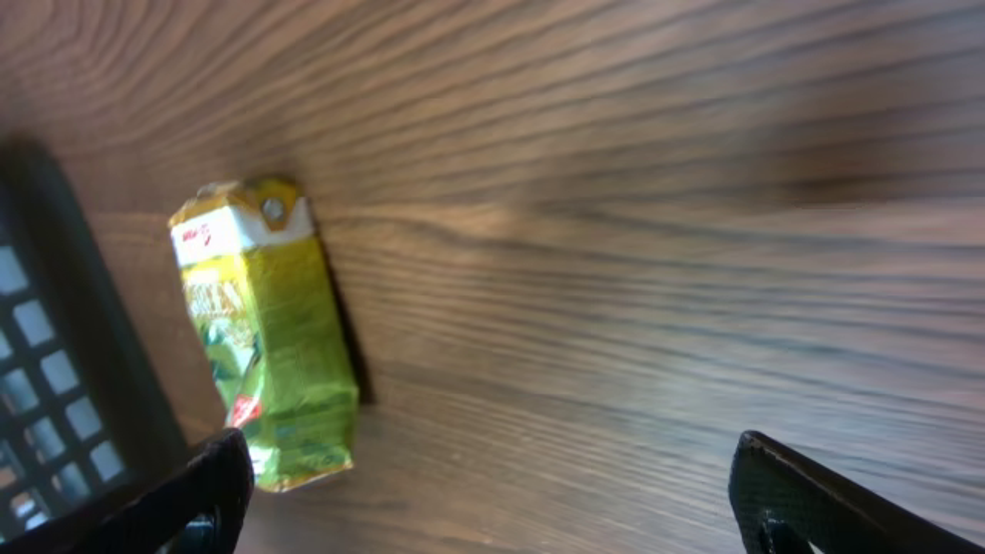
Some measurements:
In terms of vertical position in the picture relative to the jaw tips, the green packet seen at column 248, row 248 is further up.
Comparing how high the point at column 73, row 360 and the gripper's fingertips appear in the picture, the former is higher.
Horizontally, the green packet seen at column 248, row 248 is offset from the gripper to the left.
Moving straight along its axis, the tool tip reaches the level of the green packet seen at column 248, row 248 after 10.4 cm.
